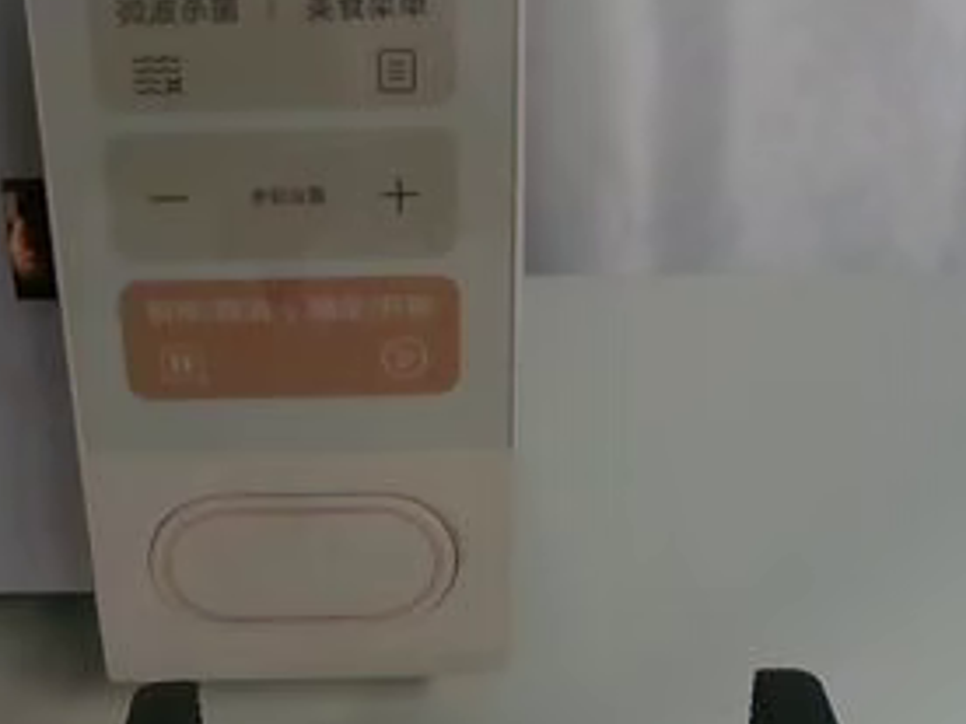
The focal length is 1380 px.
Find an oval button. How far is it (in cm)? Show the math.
Pixel: (306, 564)
Edges: (152, 559), (456, 559)
Span in pixels = 456 - 152 = 304 px
True span ≈ 5.8 cm
Depth = focal length · true span / span in pixels = 1380 · 5.8 / 304 = 26.3 cm
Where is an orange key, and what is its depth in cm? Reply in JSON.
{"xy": [292, 341], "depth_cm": 24.4}
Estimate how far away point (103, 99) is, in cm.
22.7
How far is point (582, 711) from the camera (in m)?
0.283
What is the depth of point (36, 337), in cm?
25.9
